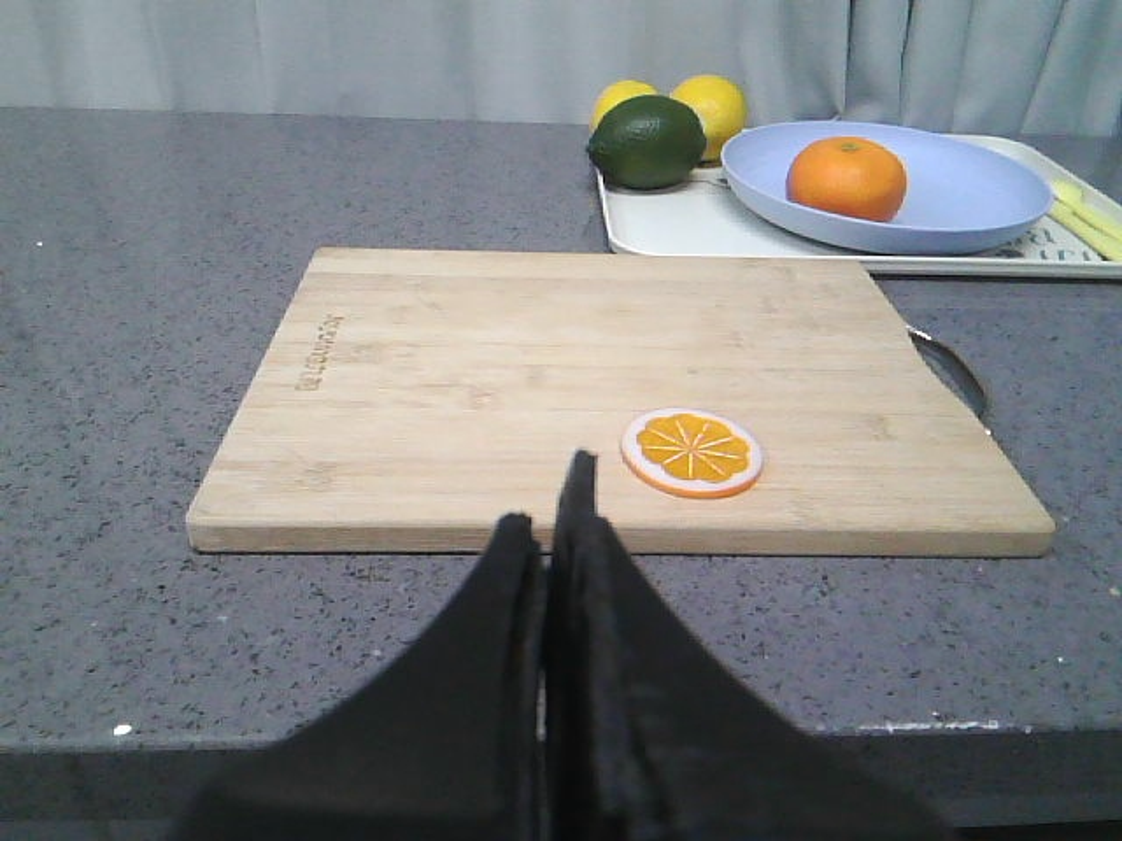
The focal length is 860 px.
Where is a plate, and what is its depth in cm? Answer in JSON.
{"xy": [972, 200], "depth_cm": 63.9}
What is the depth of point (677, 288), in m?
0.486
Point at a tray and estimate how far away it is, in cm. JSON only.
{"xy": [691, 219], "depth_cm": 61.3}
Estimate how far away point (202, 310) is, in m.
0.478
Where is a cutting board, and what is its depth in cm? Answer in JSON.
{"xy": [430, 386], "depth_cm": 39.3}
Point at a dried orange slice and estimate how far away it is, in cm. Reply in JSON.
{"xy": [695, 454], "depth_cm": 35.2}
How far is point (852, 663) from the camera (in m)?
0.292
